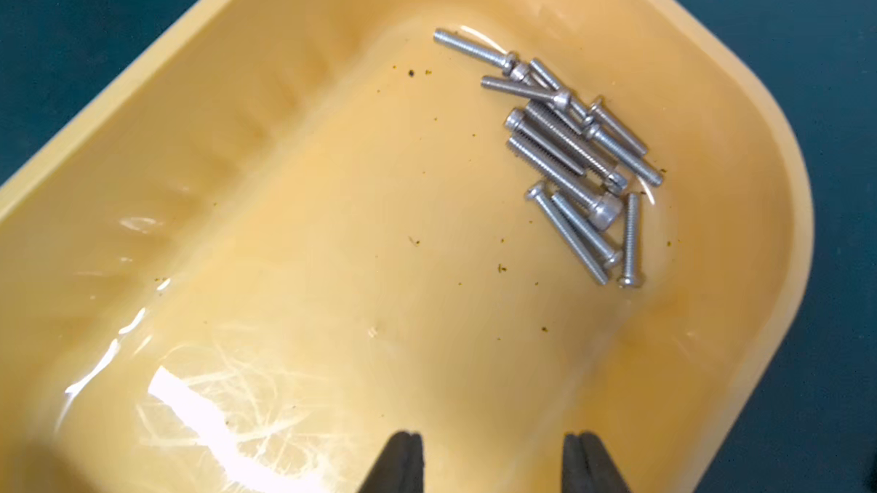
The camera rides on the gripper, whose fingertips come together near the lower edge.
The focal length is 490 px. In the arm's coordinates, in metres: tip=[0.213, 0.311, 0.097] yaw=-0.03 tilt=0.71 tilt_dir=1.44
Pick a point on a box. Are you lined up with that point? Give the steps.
Box: at (353, 195)
Where the gripper would land if it went straight down: (453, 399)
Offset right in the image ≈ -0.040 m
Offset up in the image ≈ 0.069 m
Image right, in the arm's axes = (cos(yaw), sin(yaw)) = (cos(-0.03), sin(-0.03)) = (1.000, -0.030)
Image up, in the arm's axes = (-sin(yaw), cos(yaw)) = (0.030, 1.000)
Move = offset right * image right + offset up * image up = -0.040 * (1.000, -0.030) + 0.069 * (0.030, 1.000) = (-0.038, 0.070) m
New position = tip + move = (0.213, 0.311) + (-0.038, 0.070) = (0.175, 0.381) m
Distance to move = sqrt((-0.038)^2 + 0.070^2) = 0.080 m
Lined up (within 0.02 m)? 0.080 >= 0.02, so no
